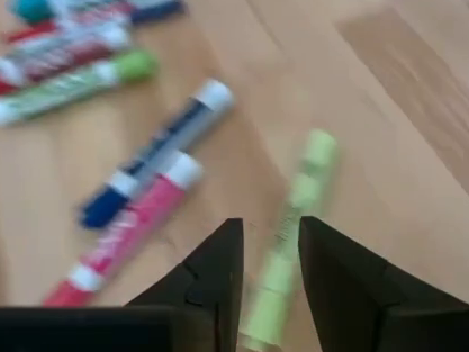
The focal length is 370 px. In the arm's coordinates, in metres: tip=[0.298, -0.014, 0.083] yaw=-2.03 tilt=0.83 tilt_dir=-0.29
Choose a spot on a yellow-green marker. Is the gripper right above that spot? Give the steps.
Yellow-green marker: at (262, 330)
Going straight down, the gripper lands at: (291, 282)
Gap right in the picture ≈ -0.015 m
Gap up in the picture ≈ -0.021 m
Picture right, in the arm's axes = (cos(yaw), sin(yaw)) = (cos(-2.03), sin(-2.03)) = (-0.443, -0.896)
Picture up, in the arm's axes = (-sin(yaw), cos(yaw)) = (0.896, -0.443)
Move = gap right × picture right + gap up × picture up = -0.015 × (-0.443, -0.896) + (-0.021) × (0.896, -0.443) = (-0.012, 0.023) m
Goal = tip + move = (0.298, -0.014) + (-0.012, 0.023) = (0.286, 0.009) m
Length of the move = √((-0.012)² + 0.023²) = 0.026 m
Lined up (within 0.02 m)? 0.026 ≥ 0.02, so no
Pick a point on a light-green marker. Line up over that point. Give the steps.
Light-green marker: at (129, 68)
Going straight down, the gripper lands at: (291, 282)
Gap right in the picture ≈ -0.104 m
Gap up in the picture ≈ 0.148 m
Picture right, in the arm's axes = (cos(yaw), sin(yaw)) = (cos(-2.03), sin(-2.03)) = (-0.443, -0.896)
Picture up, in the arm's axes = (-sin(yaw), cos(yaw)) = (0.896, -0.443)
Move = gap right × picture right + gap up × picture up = -0.104 × (-0.443, -0.896) + 0.148 × (0.896, -0.443) = (0.179, 0.028) m
Goal = tip + move = (0.298, -0.014) + (0.179, 0.028) = (0.477, 0.014) m
Length of the move = √(0.179² + 0.028²) = 0.181 m
Already lined up (within 0.02 m)? 0.181 ≥ 0.02, so no
